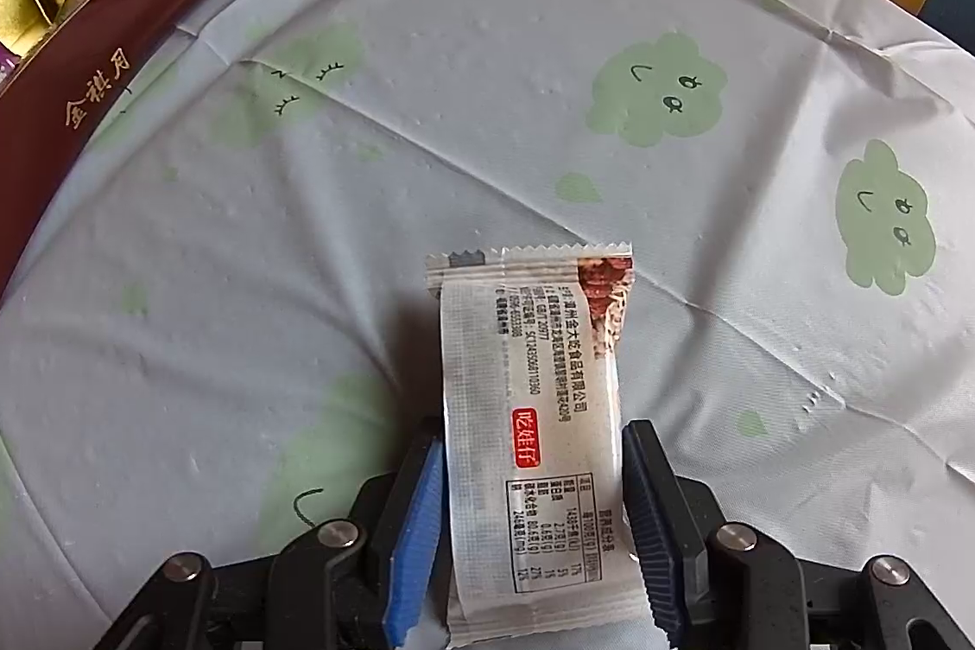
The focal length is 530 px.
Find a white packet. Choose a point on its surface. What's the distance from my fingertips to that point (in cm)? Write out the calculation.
Where the fingertips would meet: at (537, 443), depth ≈ 12.9 cm
White packet: at (534, 450), depth ≈ 10.7 cm
Forward = object depth − fingertip depth = 10.7 − 12.9 = -2.2 cm
Right of the fingertips ≈ -0.1 cm
Down from the fingertips ≈ -0.5 cm
Total distance = √(forward² + right² + down²) = √((-2.2)² + (-0.1)² + (-0.5)²) = 2.3 cm
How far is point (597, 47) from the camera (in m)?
0.182
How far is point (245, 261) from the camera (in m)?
0.138
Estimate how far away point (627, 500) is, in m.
0.104
